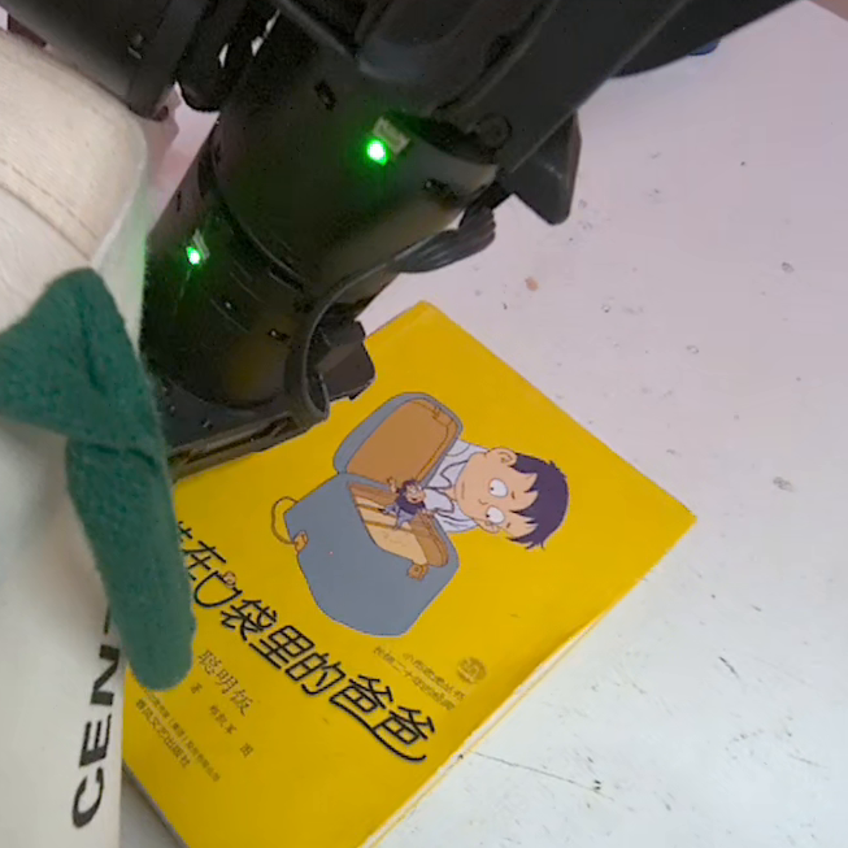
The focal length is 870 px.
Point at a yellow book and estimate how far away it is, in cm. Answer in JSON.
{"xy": [409, 555], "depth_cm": 32.5}
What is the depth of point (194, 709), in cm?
29.1
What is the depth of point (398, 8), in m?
0.154
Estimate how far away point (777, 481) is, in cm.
35.1
